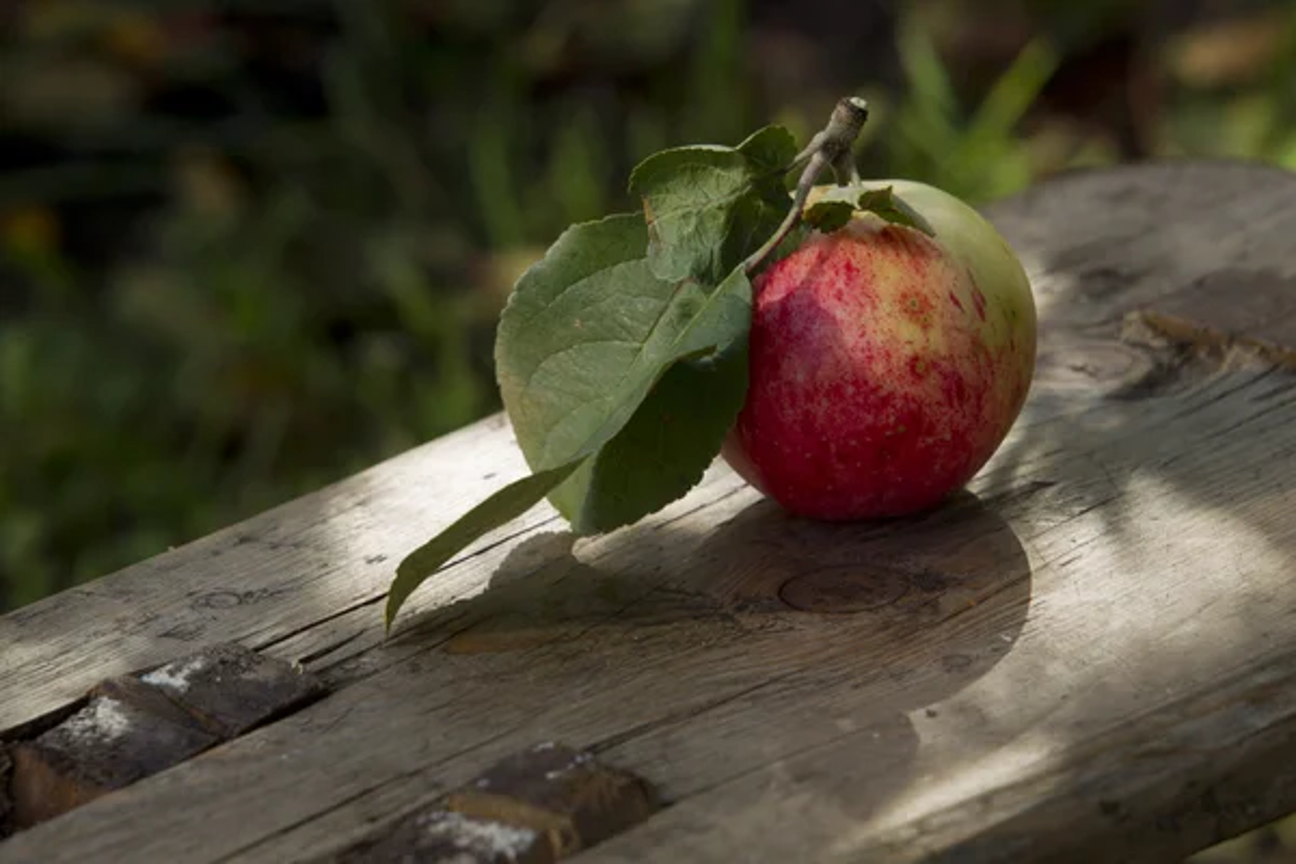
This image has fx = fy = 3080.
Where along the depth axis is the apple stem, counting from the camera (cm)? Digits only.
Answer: 66.5
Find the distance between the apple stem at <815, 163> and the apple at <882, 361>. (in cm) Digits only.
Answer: 4.6
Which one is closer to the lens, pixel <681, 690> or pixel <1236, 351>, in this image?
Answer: pixel <681, 690>
